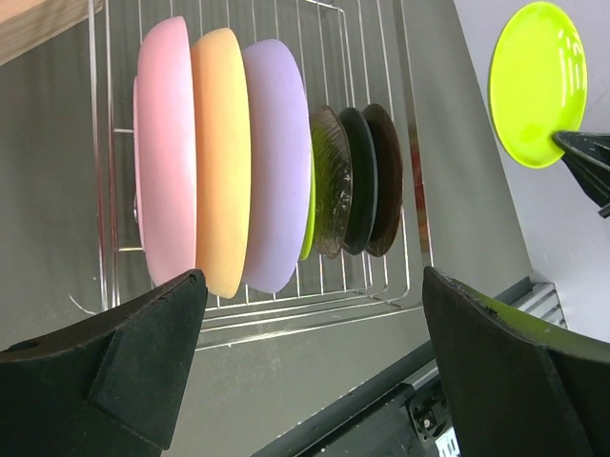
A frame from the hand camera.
What's the straight distance from the spot at column 333, row 359 over to the spot at column 20, row 262 in cm?
33.0 centimeters
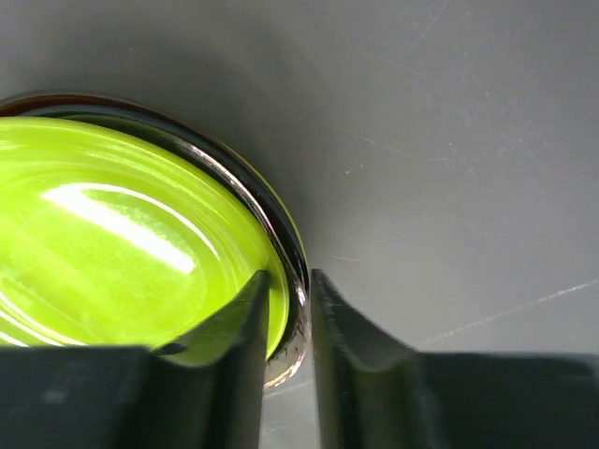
What's the straight distance from the spot at column 175, row 124 over to the spot at column 474, row 16 in cm?
11.1 centimeters
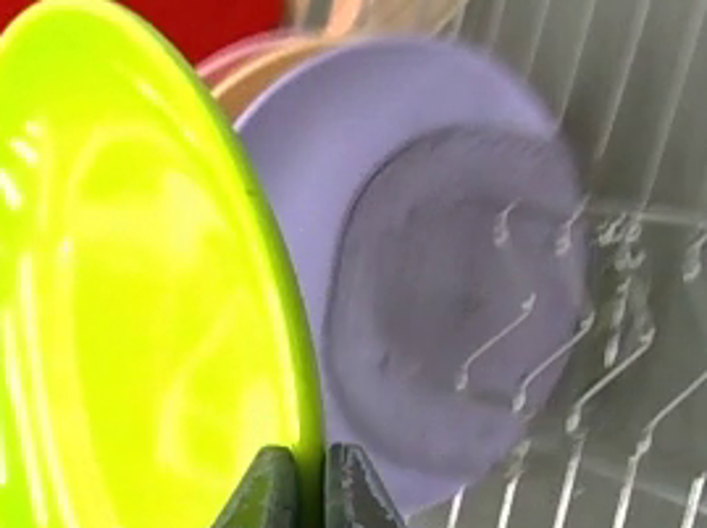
What's the straight distance from the spot at column 469, row 232 over to the spot at column 161, row 6 in cm?
30.2 centimeters
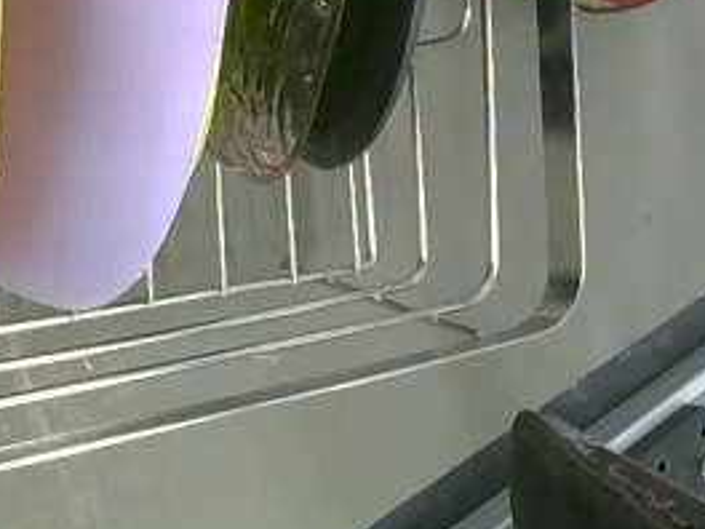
What's the straight distance from the spot at column 652, row 249 over to the spot at column 423, row 289 in cm?
16.6 centimeters
